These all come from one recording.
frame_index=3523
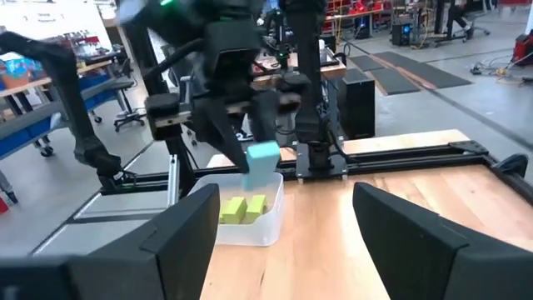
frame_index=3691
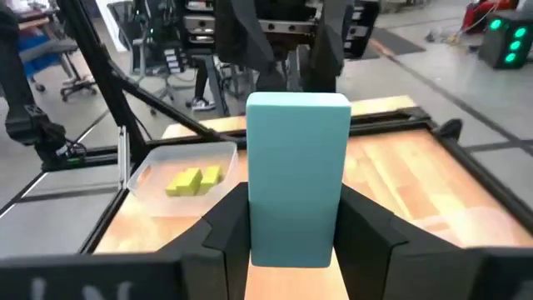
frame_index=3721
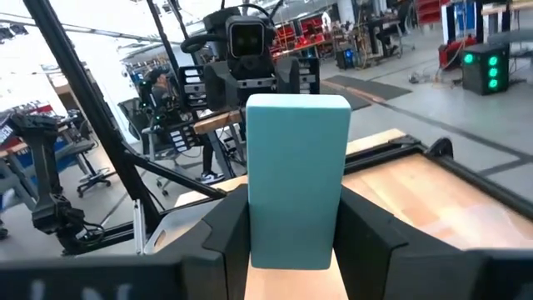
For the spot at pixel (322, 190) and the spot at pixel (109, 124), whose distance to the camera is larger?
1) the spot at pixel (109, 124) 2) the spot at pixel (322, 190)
1

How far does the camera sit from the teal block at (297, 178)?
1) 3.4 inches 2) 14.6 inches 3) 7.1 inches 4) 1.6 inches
1

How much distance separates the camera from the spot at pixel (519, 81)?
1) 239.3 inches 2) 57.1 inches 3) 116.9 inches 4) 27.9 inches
3

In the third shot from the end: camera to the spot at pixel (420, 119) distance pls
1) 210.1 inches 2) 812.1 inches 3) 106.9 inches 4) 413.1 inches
3

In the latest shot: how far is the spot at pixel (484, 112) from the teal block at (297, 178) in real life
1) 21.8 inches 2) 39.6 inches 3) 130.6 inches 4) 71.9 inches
3

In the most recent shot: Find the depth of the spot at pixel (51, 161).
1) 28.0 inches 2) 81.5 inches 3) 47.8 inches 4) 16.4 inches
1

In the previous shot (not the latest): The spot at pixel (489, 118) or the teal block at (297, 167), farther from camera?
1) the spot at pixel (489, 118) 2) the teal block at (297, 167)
1

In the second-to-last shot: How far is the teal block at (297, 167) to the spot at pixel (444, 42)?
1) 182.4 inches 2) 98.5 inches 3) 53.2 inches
1

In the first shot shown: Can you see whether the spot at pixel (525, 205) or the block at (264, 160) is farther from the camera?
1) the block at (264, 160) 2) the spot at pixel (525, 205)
2

